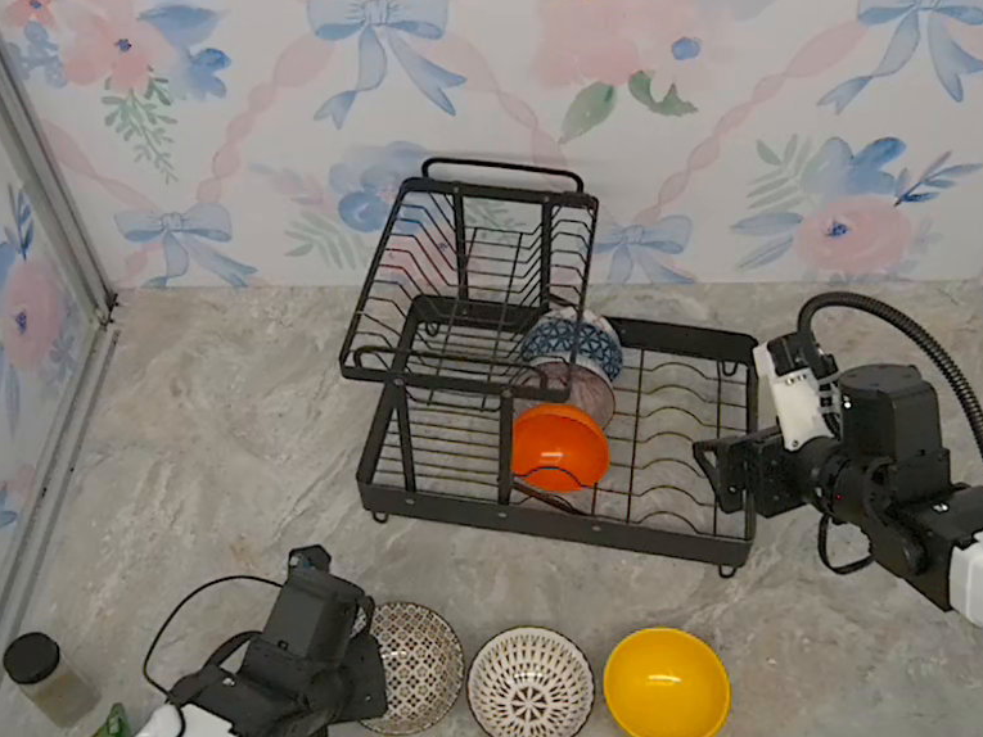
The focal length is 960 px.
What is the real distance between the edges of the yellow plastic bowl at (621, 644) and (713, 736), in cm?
11.0
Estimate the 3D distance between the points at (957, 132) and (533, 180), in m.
0.500
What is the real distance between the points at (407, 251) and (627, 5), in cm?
34.1
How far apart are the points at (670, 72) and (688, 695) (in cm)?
64.2
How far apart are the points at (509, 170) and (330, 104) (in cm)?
22.8
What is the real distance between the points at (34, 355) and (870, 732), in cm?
98.3
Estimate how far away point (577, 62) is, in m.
1.020
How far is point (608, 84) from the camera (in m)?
1.047
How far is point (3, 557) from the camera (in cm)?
104.5
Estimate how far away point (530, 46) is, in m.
1.010
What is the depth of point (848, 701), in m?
0.900
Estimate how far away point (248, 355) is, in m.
1.170
